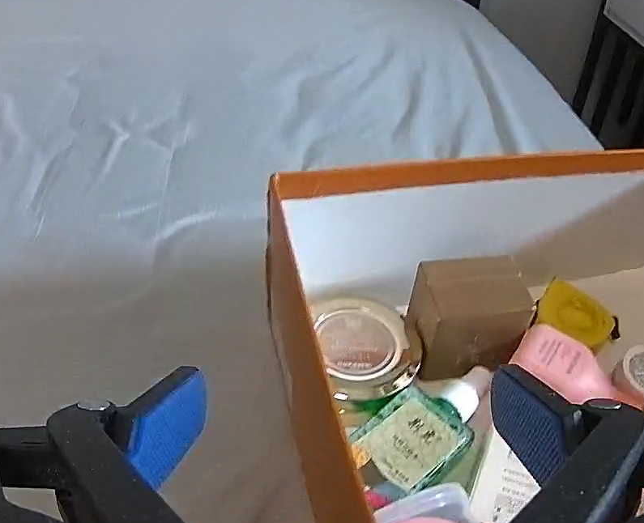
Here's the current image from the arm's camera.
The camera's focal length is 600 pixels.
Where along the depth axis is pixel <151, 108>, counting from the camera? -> Around 57 centimeters.
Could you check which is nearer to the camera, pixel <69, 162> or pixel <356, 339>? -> Pixel <356, 339>.
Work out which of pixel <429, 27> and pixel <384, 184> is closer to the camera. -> Pixel <384, 184>.
